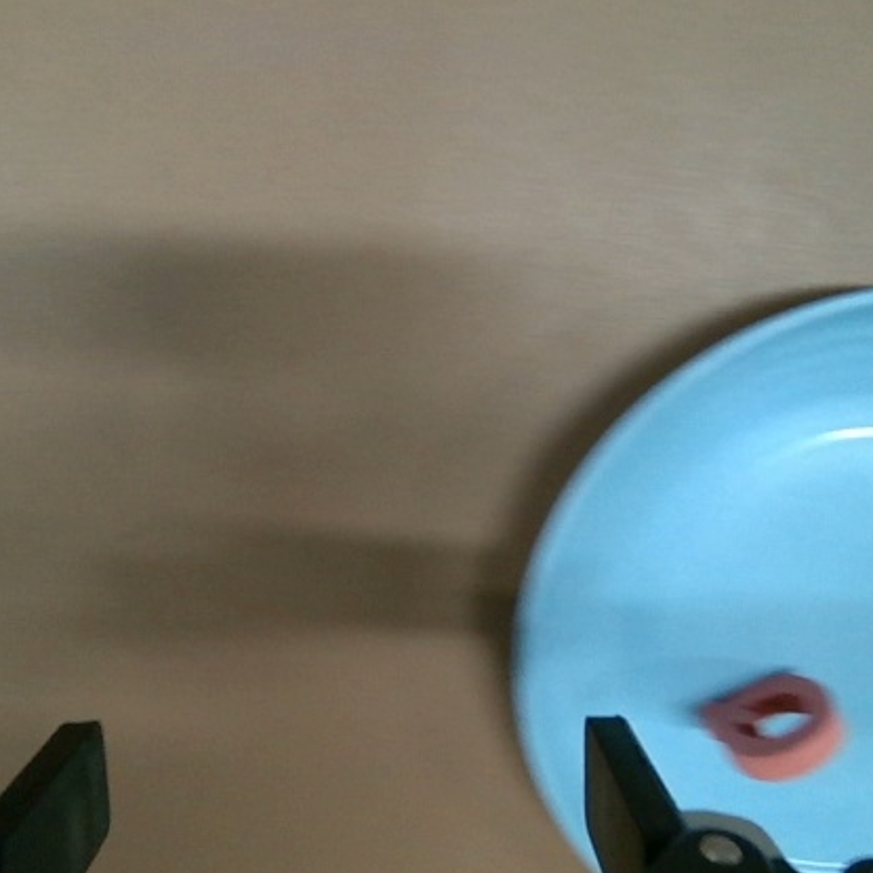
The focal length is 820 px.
Verify: TCP axis passes within 2 inches of the blue plate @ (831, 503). no
How far does the arm still need to advance before the fingertips are even with the blue plate? Tell me briefly. I'd say 2.4 inches.
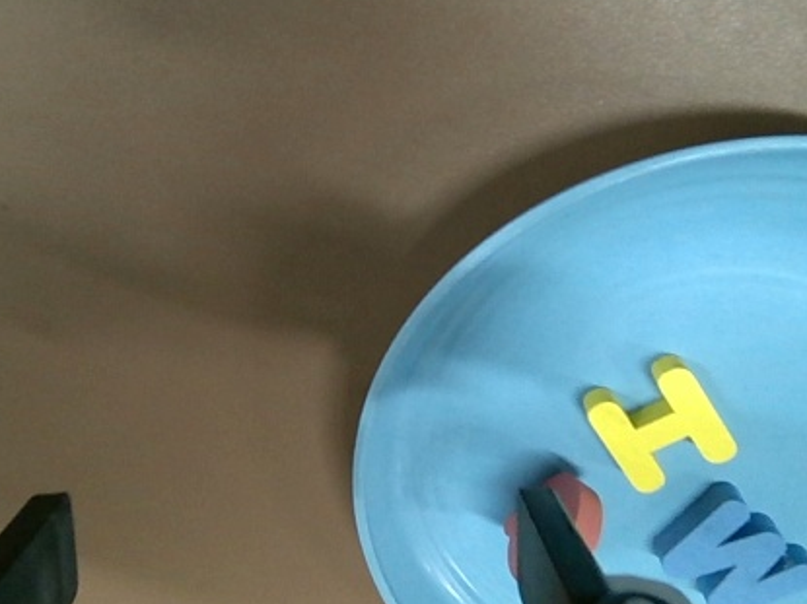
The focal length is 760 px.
How far does the arm still need to advance before the fingertips are even with the blue plate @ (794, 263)? Tell me briefly. I'd say 1.0 inches.
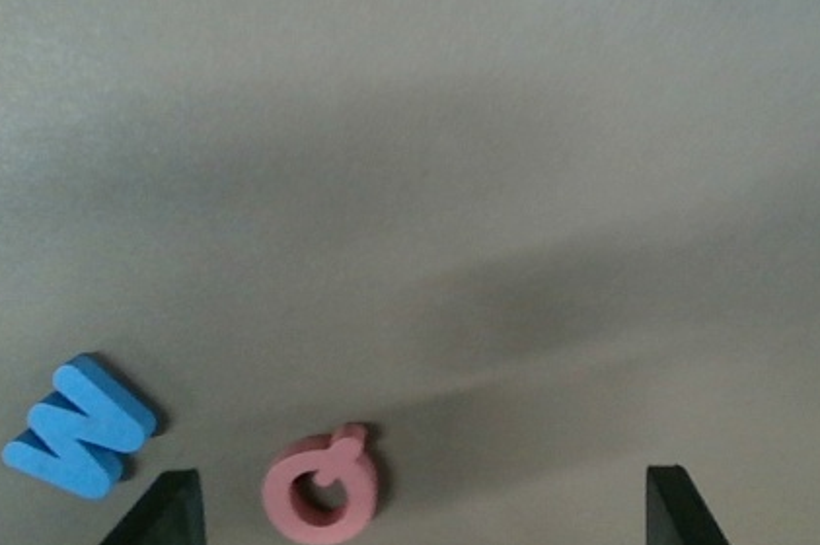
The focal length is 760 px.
How far does the arm still need to advance before the fingertips are even with the small blue foam letter @ (92, 423)? Tell me briefly. I'd say 2.0 inches.
